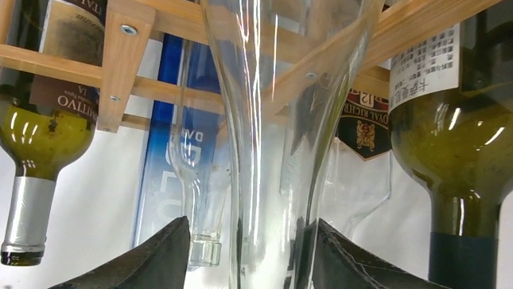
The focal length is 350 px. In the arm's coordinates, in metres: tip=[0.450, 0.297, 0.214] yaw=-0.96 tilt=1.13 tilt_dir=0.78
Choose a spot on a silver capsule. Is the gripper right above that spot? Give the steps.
Silver capsule: pixel (29, 212)
Where the gripper would land: (247, 223)
Gap right in the picture ≈ -0.198 m
Gap up in the picture ≈ 0.020 m
Picture right, in the arm's axes = (cos(yaw), sin(yaw)) = (cos(-0.96), sin(-0.96)) = (0.574, -0.819)
Picture up, in the arm's axes = (-sin(yaw), cos(yaw)) = (0.819, 0.574)
Move = gap right × picture right + gap up × picture up = -0.198 × (0.574, -0.819) + 0.020 × (0.819, 0.574) = (-0.097, 0.174) m
New position = tip + move = (0.450, 0.297) + (-0.097, 0.174) = (0.353, 0.471) m
Length of the move = √((-0.097)² + 0.174²) = 0.199 m
Lined up (within 0.02 m)? 0.199 ≥ 0.02, so no
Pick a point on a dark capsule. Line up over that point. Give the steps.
Dark capsule: pixel (463, 263)
Where the gripper would land: (247, 223)
Gap right in the picture ≈ 0.088 m
Gap up in the picture ≈ -0.018 m
Picture right, in the arm's axes = (cos(yaw), sin(yaw)) = (cos(-0.96), sin(-0.96)) = (0.574, -0.819)
Picture up, in the arm's axes = (-sin(yaw), cos(yaw)) = (0.819, 0.574)
Move = gap right × picture right + gap up × picture up = 0.088 × (0.574, -0.819) + (-0.018) × (0.819, 0.574) = (0.036, -0.082) m
New position = tip + move = (0.450, 0.297) + (0.036, -0.082) = (0.486, 0.215) m
Length of the move = √(0.036² + (-0.082)²) = 0.090 m
Lined up before moving (within 0.02 m)? 0.090 ≥ 0.02, so no
